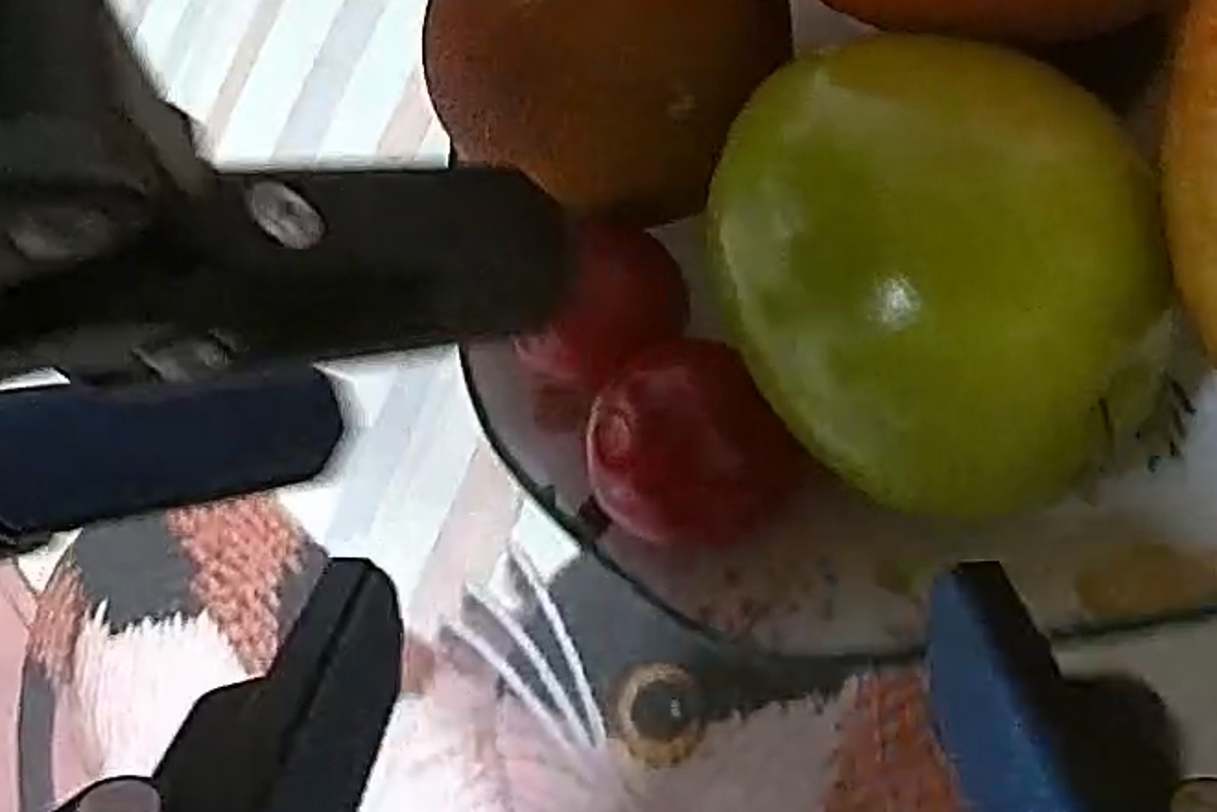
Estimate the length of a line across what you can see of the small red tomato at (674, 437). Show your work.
Real size ≈ 2.6 cm
Opposite edges: (626, 365), (741, 537)
Size in the image = √((741 − 626)² + (537 − 365)²) = 207 px
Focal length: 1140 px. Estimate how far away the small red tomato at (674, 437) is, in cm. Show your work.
Depth = focal length × real size / size in the image = 1140 × 2.6 / 207 = 14.3 cm
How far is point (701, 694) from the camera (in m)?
0.174
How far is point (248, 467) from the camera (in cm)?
14.1
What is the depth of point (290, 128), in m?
0.272
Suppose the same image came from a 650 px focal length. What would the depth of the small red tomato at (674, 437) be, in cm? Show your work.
Depth = focal length × real size / size in the image = 650 × 2.6 / 207 = 8.2 cm
